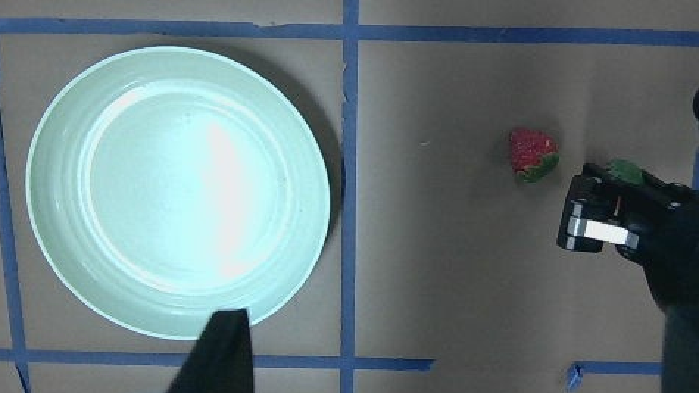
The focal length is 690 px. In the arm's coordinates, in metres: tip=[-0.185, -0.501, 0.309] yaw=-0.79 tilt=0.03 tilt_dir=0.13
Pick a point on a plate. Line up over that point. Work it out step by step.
Plate: at (177, 183)
Going straight down, the gripper lands at: (426, 135)
Error right in the picture: about -0.170 m
Error up in the picture: about -0.029 m
Picture right, in the arm's axes = (cos(yaw), sin(yaw)) = (cos(-0.79), sin(-0.79)) = (0.704, -0.710)
Picture up, in the arm's axes = (-sin(yaw), cos(yaw)) = (0.710, 0.704)
Move = error right * picture right + error up * picture up = -0.170 * (0.704, -0.710) + (-0.029) * (0.710, 0.704) = (-0.140, 0.100) m
Goal = tip + move = (-0.185, -0.501) + (-0.140, 0.100) = (-0.325, -0.401) m
Length of the move = sqrt((-0.140)^2 + 0.100^2) = 0.172 m
Already lined up (within 0.02 m)? 0.172 >= 0.02, so no
